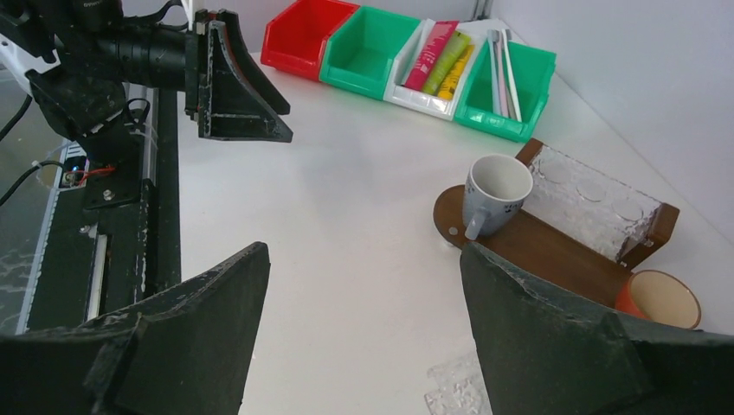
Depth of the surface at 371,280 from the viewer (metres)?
Close to 0.451 metres.
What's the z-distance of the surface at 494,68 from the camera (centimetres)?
62.2 centimetres.
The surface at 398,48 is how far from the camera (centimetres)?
Around 72.7 centimetres.
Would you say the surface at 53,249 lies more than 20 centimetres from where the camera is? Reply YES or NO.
YES
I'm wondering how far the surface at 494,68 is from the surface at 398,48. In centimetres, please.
Close to 20.1 centimetres.
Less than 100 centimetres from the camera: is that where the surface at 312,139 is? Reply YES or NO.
YES
